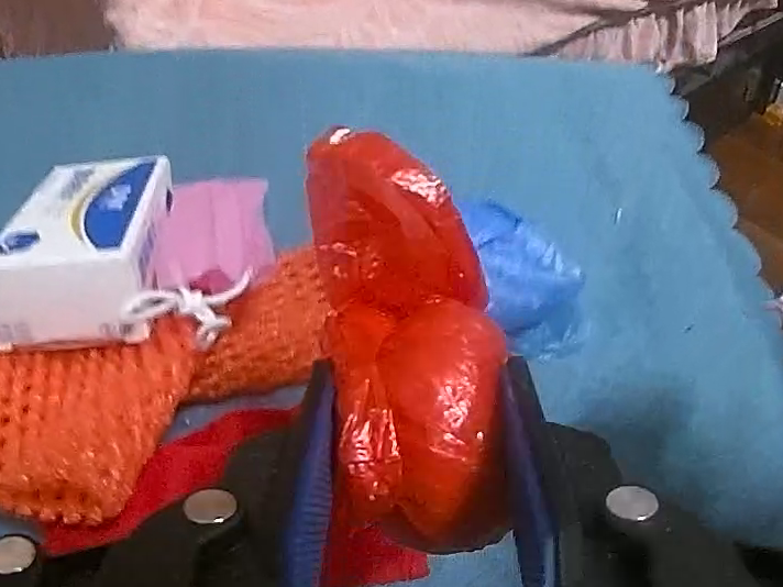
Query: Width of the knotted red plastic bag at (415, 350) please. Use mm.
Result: The real width of the knotted red plastic bag at (415, 350) is roughly 32 millimetres.
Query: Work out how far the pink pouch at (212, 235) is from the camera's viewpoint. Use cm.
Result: The pink pouch at (212, 235) is at a depth of 22.6 centimetres.
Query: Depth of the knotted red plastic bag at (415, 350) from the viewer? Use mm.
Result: The z-distance from the camera to the knotted red plastic bag at (415, 350) is 116 millimetres.
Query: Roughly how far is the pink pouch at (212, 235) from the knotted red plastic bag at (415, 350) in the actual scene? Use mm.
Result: The Euclidean distance from the pink pouch at (212, 235) to the knotted red plastic bag at (415, 350) measures 131 millimetres.
